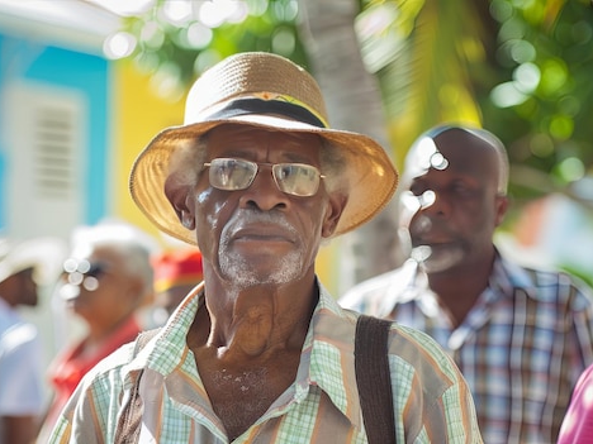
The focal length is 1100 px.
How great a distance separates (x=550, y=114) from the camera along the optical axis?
9.94m

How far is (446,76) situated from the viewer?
766cm

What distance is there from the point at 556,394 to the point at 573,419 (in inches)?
50.9

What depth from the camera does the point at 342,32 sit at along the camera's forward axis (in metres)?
6.48

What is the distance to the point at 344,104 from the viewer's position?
6470 millimetres

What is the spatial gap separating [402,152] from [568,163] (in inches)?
153

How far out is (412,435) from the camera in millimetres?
2331

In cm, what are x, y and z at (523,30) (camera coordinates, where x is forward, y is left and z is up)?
(946, -195, 164)

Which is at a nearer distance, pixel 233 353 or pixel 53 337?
pixel 233 353

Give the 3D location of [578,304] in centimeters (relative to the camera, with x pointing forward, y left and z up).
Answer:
(412, -105, -31)

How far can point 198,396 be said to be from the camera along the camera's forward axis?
8.31ft

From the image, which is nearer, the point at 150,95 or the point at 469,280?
the point at 469,280

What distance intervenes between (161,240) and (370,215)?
1248 cm

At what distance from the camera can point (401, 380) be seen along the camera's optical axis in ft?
7.77

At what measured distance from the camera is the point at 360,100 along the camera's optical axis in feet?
21.2

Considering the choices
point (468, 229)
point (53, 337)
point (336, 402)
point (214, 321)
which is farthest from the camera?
point (53, 337)

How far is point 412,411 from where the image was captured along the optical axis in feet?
7.70

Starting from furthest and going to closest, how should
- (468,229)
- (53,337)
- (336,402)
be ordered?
1. (53,337)
2. (468,229)
3. (336,402)

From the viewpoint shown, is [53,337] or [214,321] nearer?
[214,321]

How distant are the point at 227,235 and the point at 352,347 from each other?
0.42m

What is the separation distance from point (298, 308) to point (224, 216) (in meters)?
0.29

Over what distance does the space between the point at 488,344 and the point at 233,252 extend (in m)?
1.70

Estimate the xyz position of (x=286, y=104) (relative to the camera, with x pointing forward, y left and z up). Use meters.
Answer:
(2.70, 0.02, 0.29)
